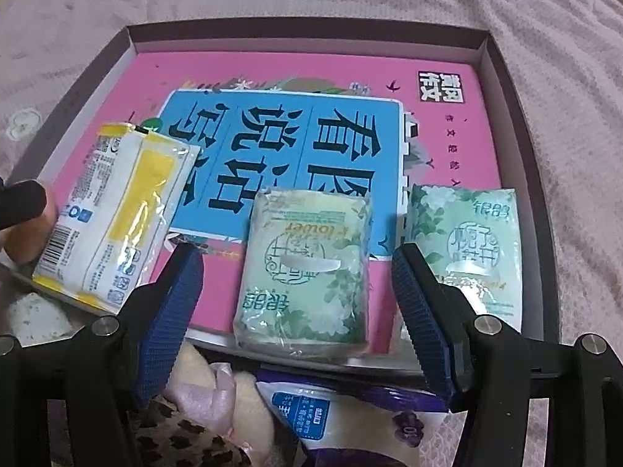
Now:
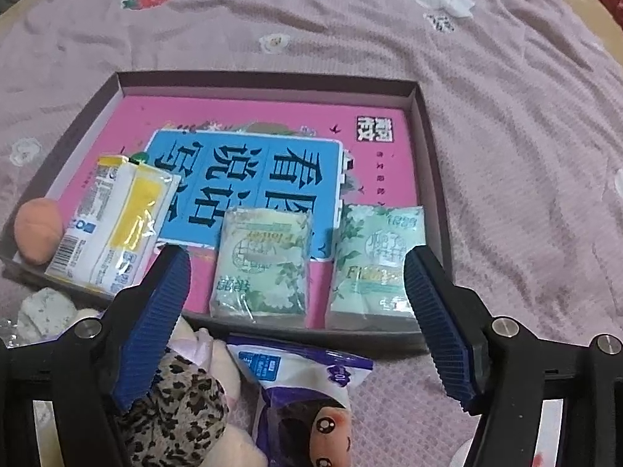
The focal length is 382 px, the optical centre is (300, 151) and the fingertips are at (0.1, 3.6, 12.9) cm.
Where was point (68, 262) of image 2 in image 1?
[58, 260]
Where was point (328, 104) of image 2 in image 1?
[383, 56]
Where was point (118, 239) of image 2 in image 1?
[119, 230]
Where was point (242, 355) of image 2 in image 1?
[277, 399]
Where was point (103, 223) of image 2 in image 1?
[101, 210]
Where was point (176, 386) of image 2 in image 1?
[181, 466]
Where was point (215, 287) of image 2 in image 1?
[242, 303]
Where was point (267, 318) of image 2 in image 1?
[311, 347]
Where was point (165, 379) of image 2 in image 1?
[164, 457]
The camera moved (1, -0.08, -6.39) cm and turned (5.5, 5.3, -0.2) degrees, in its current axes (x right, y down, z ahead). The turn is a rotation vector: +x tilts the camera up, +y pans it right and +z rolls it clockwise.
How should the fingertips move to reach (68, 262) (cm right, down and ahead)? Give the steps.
Match in image 1: (58, 260)
Lens distortion: noticeable, but triangulation still works here
Corrected for the turn = (58, 260) rotated by (-5.5, -5.3, 0.2) degrees = (-5, 309)
Shift in x = -5 - 68 = -73 px
Pixels from centre = -5 - 300 = -305 px
Depth = (focal length × move right - pixels from centre × move ahead) / shift = (382 × 1 - (-305) × (-6.39)) / (-73) = (382 - 1948.95) / (-73) = -1566.95 / (-73) = 21.5 cm
Right of the camera ≈ -15.7 cm
Down from the camera ≈ 7.4 cm
From the fingertips = (right, down, depth) - fingertips = (-15.7, 7.4, 21.5) - (0.1, 3.6, 12.9) = (-15.8, 3.8, 8.6) cm
Between the fingers? no
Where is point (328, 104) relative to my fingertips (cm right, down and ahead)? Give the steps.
Match in image 1: (383, 56)
Lens distortion: too large to triangulate
Depth ≈ 35.2 cm
Right of the camera = (x - centre x) × depth / focal length = (328 - 300) × 35.2 / 382 = 2.6 cm
Down from the camera = (y - centre y) × depth / focal length = (104 - 151) × 35.2 / 382 = -4.3 cm
From the fingertips = (right, down, depth) - fingertips = (2.6, -4.3, 35.2) - (0.1, 3.6, 12.9) = (2.5, -7.9, 22.3) cm
Between the fingers? no
